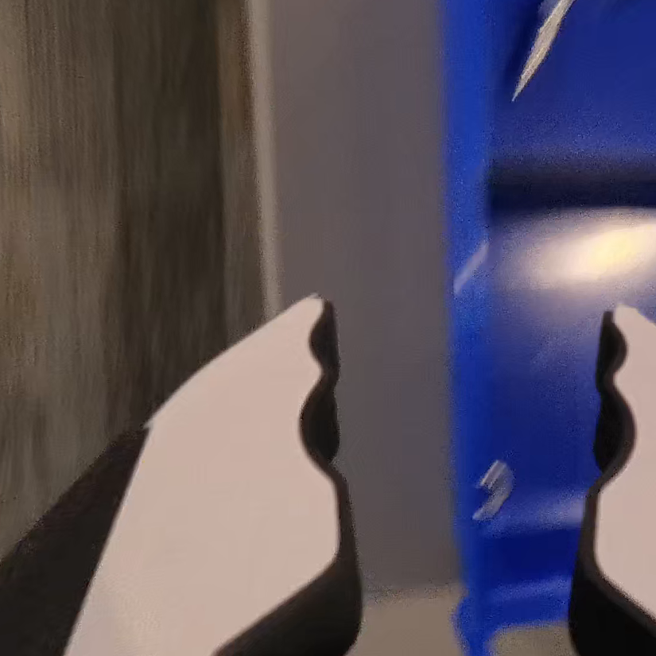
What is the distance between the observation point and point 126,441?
9.6 cm

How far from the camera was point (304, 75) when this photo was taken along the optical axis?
0.851 ft

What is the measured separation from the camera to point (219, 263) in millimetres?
995

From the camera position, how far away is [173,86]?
100.2 cm

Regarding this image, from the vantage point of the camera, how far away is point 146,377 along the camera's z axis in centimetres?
99.6

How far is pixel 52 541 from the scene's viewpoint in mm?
82

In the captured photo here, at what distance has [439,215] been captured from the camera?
0.258 meters

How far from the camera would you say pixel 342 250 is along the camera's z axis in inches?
10.18

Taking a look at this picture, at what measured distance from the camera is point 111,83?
3.296 feet
